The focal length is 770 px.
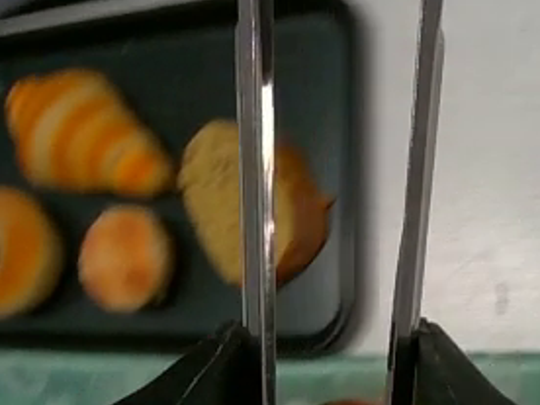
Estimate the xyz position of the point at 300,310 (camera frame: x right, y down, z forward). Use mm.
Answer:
(20, 68, 481)

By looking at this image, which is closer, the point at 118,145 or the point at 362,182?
the point at 362,182

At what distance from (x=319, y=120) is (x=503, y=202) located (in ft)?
0.434

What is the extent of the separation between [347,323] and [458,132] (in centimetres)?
13.3

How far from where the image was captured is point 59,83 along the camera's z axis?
0.555 metres

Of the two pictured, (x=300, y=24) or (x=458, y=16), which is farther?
(x=300, y=24)

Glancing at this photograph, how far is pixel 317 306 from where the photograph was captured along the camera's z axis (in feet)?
1.561

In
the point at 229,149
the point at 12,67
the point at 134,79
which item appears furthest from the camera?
the point at 12,67

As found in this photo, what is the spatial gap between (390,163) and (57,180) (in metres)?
0.238

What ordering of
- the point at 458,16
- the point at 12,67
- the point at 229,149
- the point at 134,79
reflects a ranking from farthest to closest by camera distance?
the point at 12,67, the point at 134,79, the point at 229,149, the point at 458,16

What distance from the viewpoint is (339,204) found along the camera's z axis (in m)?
0.477

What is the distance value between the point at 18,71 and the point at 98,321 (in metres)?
0.213

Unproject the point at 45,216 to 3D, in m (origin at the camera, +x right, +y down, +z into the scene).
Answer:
(-0.158, 0.011, 0.571)

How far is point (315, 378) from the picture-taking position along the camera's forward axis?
462 mm

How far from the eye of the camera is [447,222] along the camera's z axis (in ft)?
1.456

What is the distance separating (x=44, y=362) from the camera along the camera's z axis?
21.94 inches

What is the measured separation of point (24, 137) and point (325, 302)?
242mm

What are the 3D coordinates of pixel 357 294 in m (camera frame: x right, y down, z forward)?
(0.053, 0.056, 0.463)

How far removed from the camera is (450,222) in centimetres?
44.2

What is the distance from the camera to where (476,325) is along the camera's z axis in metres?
0.425

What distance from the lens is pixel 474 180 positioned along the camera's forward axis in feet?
1.444

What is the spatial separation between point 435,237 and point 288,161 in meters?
0.105

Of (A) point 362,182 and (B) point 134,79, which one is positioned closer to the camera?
(A) point 362,182
